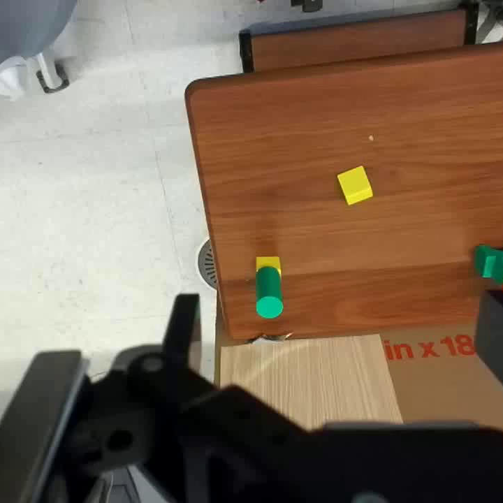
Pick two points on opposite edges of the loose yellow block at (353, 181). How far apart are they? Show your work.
Actual span: about 3.8 cm
Edge pixels: (349, 170), (361, 201)
Apparent span = sqrt((361 - 349)^2 + (201 - 170)^2) = 33 px
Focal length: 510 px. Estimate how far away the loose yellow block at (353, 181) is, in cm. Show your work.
Depth = focal length * actual span / apparent span = 510 * 3.8 / 33 = 58.7 cm
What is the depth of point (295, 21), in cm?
120.4
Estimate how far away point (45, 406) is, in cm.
9.7
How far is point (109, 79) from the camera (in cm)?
127.8
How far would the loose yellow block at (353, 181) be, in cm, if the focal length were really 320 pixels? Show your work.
Depth = focal length * actual span / apparent span = 320 * 3.8 / 33 = 36.8 cm
